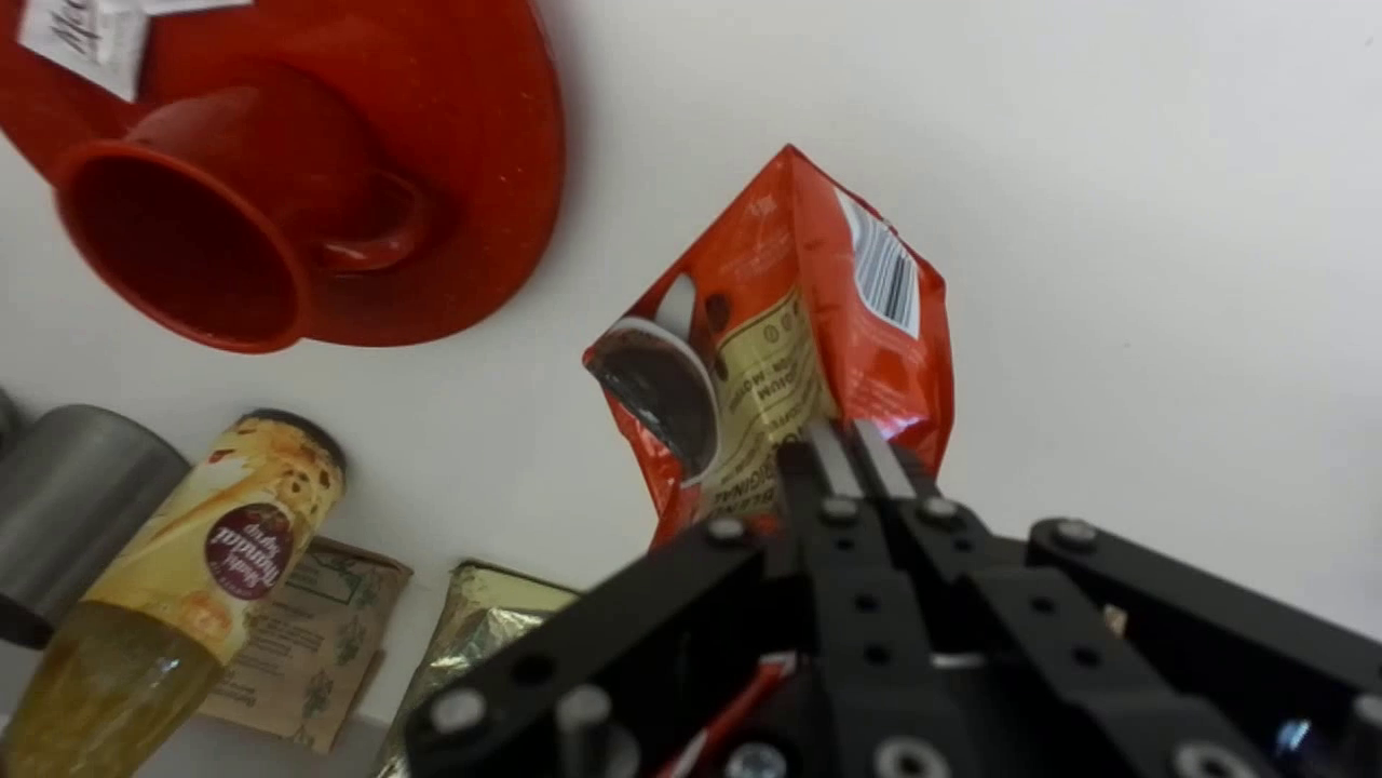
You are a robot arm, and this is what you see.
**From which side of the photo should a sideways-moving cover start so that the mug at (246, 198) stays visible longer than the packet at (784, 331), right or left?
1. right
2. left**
1

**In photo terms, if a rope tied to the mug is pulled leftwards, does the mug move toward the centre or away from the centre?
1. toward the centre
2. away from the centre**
2

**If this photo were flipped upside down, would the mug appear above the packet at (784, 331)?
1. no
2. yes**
1

